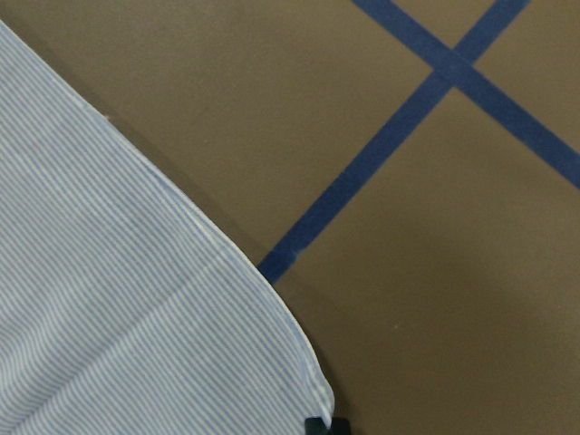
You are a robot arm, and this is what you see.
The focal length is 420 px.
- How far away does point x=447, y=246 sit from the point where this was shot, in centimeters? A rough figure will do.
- 16 centimeters.
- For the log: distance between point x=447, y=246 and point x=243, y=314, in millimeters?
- 84 millimeters.
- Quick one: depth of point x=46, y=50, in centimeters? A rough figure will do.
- 19 centimeters.
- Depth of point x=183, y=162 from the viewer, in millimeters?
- 176 millimeters.
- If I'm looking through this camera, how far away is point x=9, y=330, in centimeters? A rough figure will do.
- 18 centimeters.
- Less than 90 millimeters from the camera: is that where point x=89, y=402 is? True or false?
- False.
